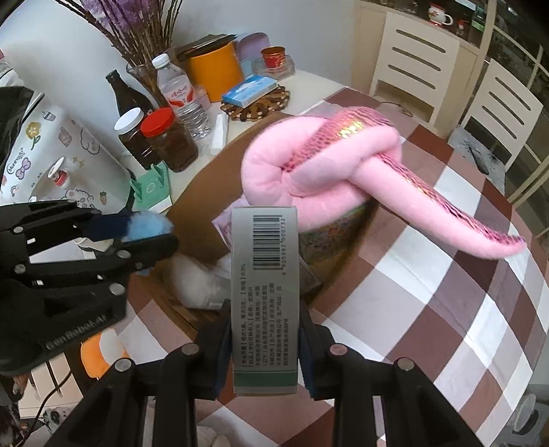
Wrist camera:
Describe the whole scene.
A black gripper holds a grey box with a barcode above a table with a checked cloth. Behind it is an open brown box with a knotted pink plush toy lying across it. Jars, a bottle and other small items are crowded at the left, and white chairs stand at the top right.
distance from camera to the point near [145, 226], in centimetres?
15.9 cm from the camera.
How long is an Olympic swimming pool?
An Olympic swimming pool is 50 metres long.
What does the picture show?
A black gripper holds a grey box over a cluttered table with an open box and a pink plush toy.
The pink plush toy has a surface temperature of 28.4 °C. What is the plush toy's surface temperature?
28.4 °C
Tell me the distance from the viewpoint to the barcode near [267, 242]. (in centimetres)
Looks like 10.8 cm.
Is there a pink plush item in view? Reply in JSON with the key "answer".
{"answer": "yes"}
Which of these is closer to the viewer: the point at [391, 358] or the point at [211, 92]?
It's the point at [391, 358].
